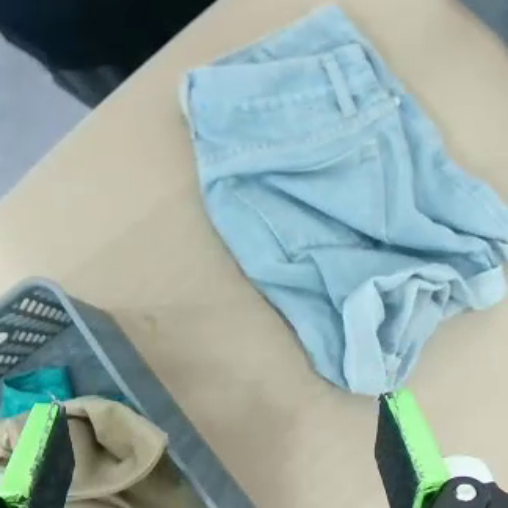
**The teal garment at (43, 384) would fall on which page of a book spread, left or right, if the image is printed as-is?**
Left.

**The pale washed denim at (339, 203) gets reached by a sideways scan starting at the image centre if the scan goes which way, right or left?**
Right.

